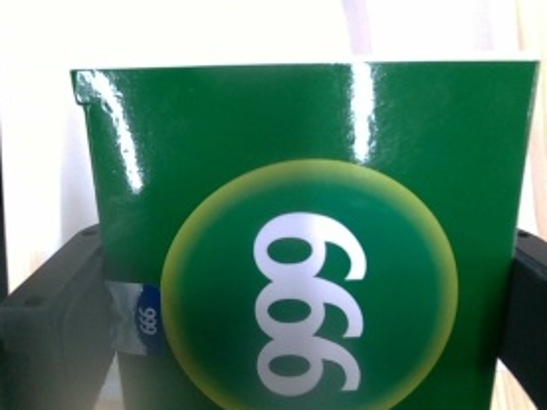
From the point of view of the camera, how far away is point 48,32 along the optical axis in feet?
0.954

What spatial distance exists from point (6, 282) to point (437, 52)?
0.376 m

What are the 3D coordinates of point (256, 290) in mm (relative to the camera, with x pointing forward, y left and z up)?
(76, 3, -15)

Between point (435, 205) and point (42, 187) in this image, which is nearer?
point (435, 205)

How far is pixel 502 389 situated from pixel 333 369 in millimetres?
261

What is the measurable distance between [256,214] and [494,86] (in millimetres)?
43

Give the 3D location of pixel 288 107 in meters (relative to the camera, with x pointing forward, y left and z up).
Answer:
(0.070, -0.002, 0.016)

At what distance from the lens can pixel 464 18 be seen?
0.300m

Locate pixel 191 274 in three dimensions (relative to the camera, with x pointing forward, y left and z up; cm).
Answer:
(7.7, 1.5, -1.2)

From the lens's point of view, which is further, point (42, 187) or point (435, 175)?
point (42, 187)

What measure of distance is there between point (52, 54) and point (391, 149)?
292mm

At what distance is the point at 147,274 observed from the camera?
7.8 cm

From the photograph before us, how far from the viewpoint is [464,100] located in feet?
0.230

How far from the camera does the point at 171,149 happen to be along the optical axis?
0.240 ft

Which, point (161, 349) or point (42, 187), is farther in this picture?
point (42, 187)

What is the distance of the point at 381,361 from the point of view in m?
0.079

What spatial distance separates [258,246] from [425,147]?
0.032m

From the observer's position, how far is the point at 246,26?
29.0 centimetres

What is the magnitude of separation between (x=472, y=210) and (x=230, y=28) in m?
0.254

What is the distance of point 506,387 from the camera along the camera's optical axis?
0.282 meters

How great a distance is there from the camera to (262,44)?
28.9 cm
